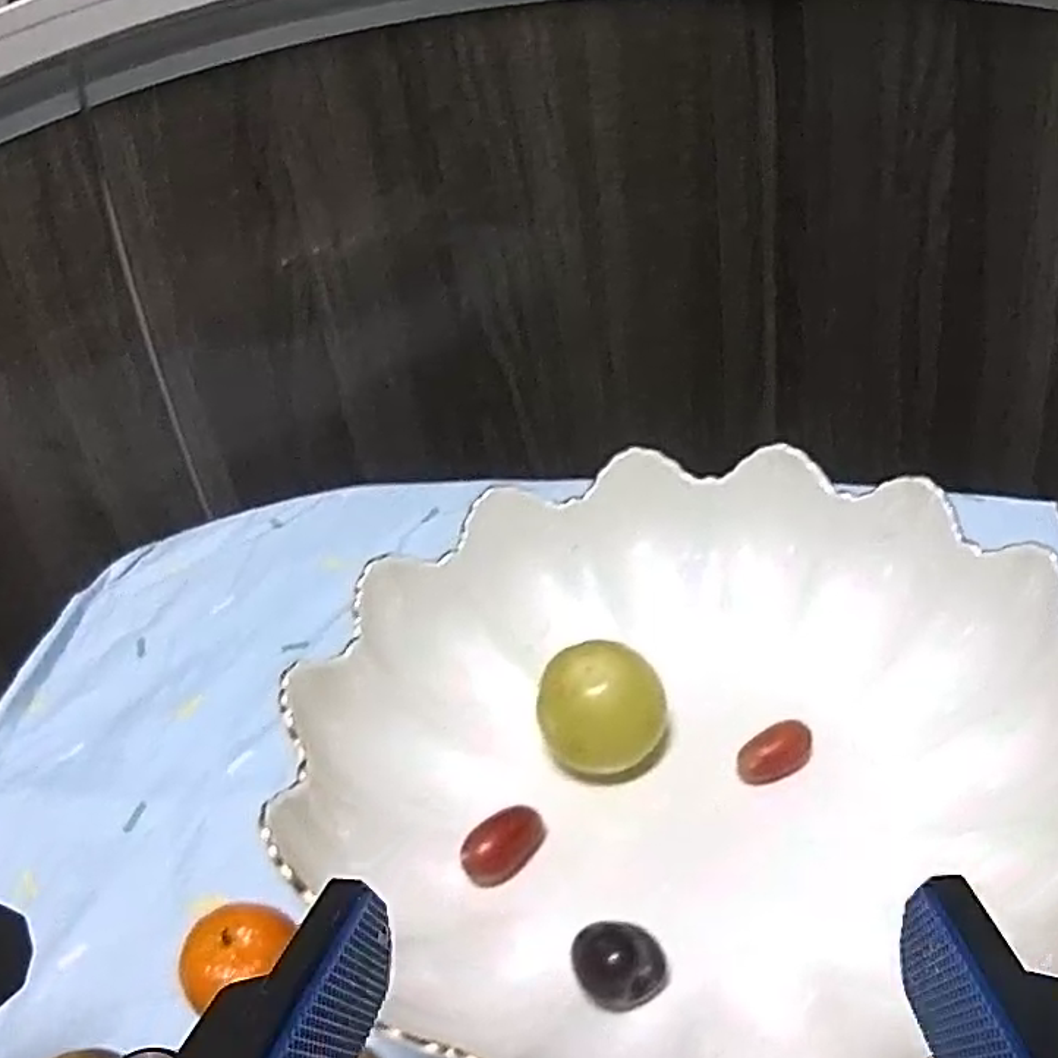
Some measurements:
Q1. Quick check: width of the green fruit? Reply in plain English.
A1. About 45 mm across.

Q2. Say which is more distant from the camera: the dark blueberry near (617,960) or the white scalloped bowl. Reply in plain English.
A2. That's the white scalloped bowl.

Q3. how far apart the dark blueberry near (617,960) and the smaller orange near (235,940)
Reply in plain English.
A3. Estimated: 122 mm.

